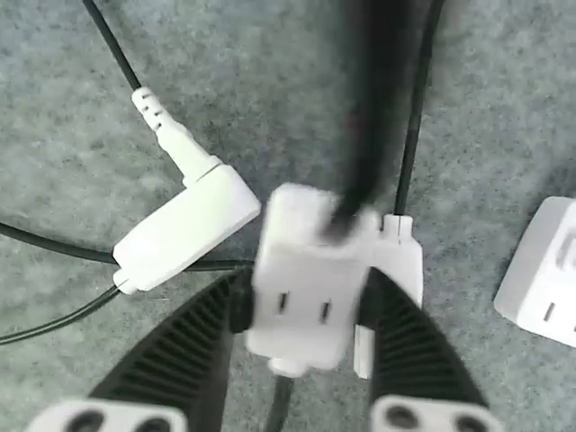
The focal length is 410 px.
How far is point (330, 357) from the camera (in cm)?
12.0
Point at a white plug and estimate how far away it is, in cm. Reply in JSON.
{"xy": [309, 279], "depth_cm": 11.7}
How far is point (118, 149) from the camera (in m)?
0.162
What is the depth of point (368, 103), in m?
0.154
